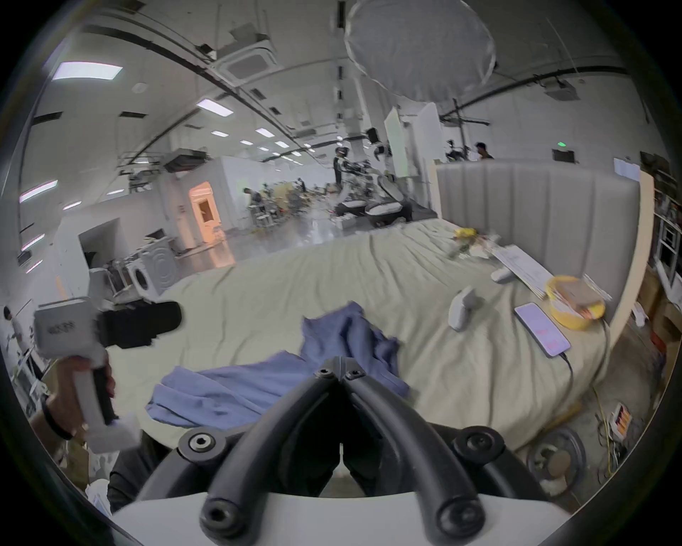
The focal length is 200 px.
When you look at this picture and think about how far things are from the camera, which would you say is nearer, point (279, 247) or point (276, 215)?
Point (279, 247).
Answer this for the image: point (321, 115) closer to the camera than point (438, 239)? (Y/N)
N.
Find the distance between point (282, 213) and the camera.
20.7 feet.
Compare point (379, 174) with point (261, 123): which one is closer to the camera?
Point (379, 174).
